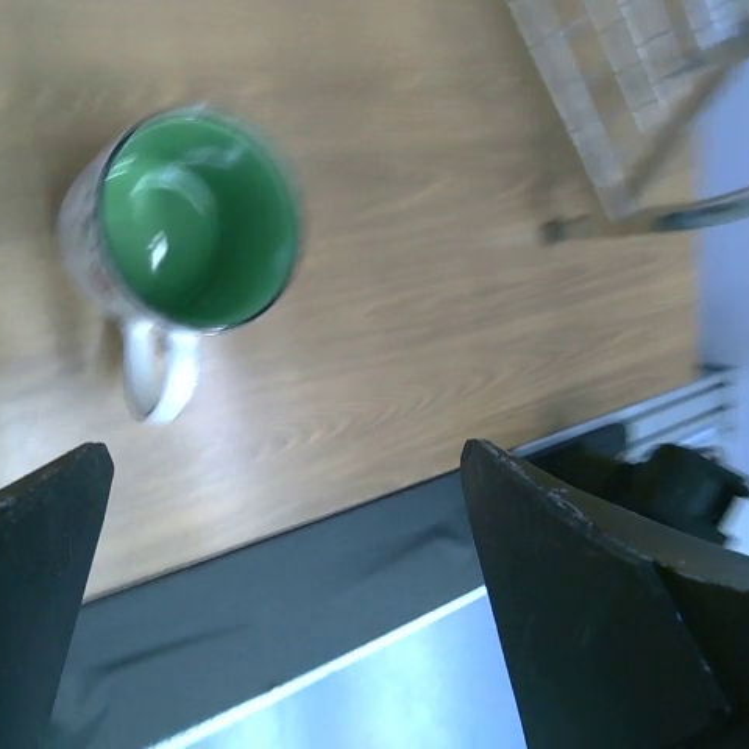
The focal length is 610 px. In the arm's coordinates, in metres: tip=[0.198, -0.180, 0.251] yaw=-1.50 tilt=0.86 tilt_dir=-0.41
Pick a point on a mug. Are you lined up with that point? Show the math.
Mug: at (180, 227)
Spot straight below the gripper: (90, 353)
Gap right in the image ≈ 0.055 m
Gap up in the image ≈ 0.075 m
Image right, in the arm's axes = (cos(yaw), sin(yaw)) = (cos(-1.50), sin(-1.50)) = (0.071, -0.997)
Image up, in the arm's axes = (-sin(yaw), cos(yaw)) = (0.997, 0.071)
Move = gap right × image right + gap up × image up = 0.055 × (0.071, -0.997) + 0.075 × (0.997, 0.071) = (0.079, -0.050) m
Target = tip + move = (0.198, -0.180) + (0.079, -0.050) = (0.277, -0.230) m
Length of the move = √(0.079² + (-0.050)²) = 0.093 m
Lined up (within 0.02 m)? 0.093 ≥ 0.02, so no
